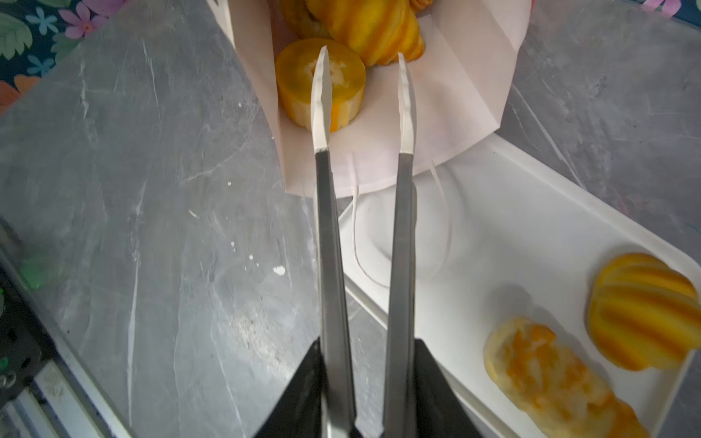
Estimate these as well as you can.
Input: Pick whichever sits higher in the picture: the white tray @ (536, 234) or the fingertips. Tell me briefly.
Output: In the picture, the white tray @ (536, 234) appears higher than the fingertips.
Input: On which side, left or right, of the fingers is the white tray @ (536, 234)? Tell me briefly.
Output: Right, that's it.
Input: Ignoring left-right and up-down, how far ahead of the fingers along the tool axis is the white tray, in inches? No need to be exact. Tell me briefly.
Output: Close to 6 inches.
